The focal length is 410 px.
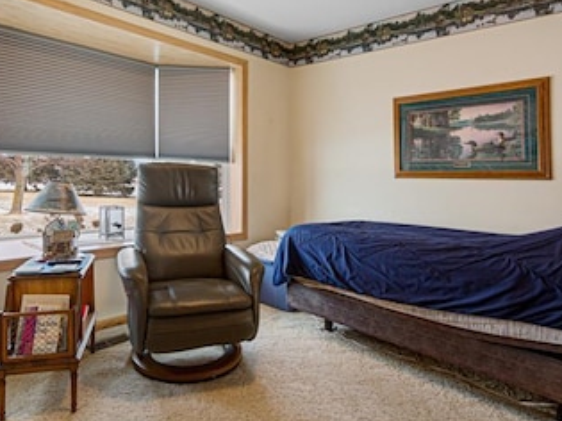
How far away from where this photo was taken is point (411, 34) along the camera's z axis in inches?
134

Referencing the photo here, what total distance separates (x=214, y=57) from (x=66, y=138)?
1385 millimetres

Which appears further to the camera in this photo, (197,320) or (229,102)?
(229,102)

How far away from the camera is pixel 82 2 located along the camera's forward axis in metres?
2.54

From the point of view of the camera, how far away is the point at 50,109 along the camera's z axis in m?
2.75

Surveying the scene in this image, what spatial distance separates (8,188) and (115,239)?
830 millimetres

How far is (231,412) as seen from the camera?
6.59 feet

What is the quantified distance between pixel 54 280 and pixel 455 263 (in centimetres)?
201

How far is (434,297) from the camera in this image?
2.23 m

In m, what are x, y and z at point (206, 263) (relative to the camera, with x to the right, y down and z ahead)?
(-0.51, 0.32, 2.76)

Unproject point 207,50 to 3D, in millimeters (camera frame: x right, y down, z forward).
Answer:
(-633, -1381, 3348)

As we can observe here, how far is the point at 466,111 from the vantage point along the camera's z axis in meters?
3.18

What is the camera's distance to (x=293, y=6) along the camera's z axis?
127 inches

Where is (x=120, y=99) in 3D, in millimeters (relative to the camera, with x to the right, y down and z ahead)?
(-1300, -916, 3167)

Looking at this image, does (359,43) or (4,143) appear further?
(359,43)

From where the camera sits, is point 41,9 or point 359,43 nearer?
point 41,9

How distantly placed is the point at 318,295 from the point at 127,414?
1358 millimetres

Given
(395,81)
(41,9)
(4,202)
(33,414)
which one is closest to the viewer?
(33,414)

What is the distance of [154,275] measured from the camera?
8.67 feet

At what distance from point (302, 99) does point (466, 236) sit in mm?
2158

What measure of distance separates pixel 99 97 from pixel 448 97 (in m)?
2.73

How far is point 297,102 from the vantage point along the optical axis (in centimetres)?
422

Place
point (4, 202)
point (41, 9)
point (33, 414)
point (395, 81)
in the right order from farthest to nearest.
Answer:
point (395, 81), point (4, 202), point (41, 9), point (33, 414)
